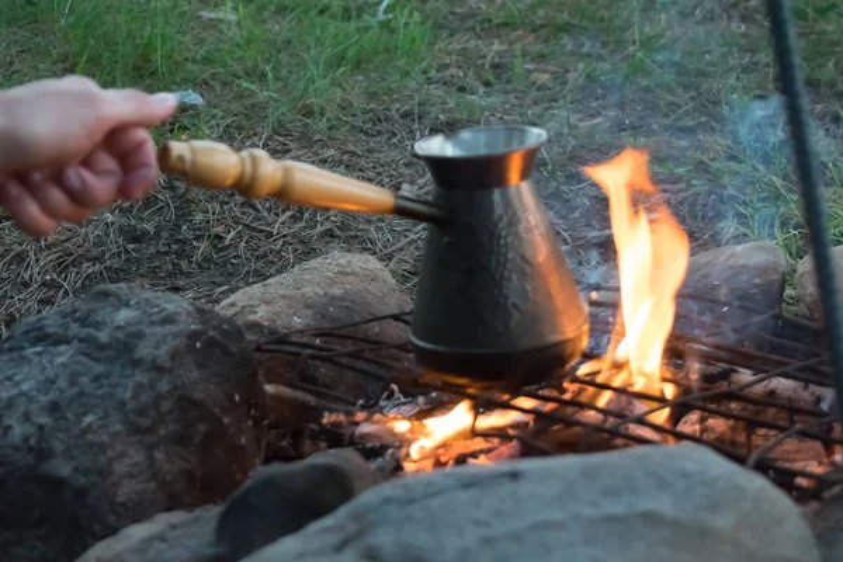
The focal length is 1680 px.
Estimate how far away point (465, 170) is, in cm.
91.6
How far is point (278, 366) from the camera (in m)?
1.12
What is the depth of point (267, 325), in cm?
113.8
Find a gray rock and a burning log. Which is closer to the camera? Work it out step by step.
Gray rock: pixel (321, 308), depth ≈ 118.1 cm
Burning log: pixel (759, 441), depth ≈ 104.3 cm
Compare the depths: 104.3 < 118.1
Answer: burning log
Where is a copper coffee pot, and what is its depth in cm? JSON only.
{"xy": [467, 247], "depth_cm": 93.1}
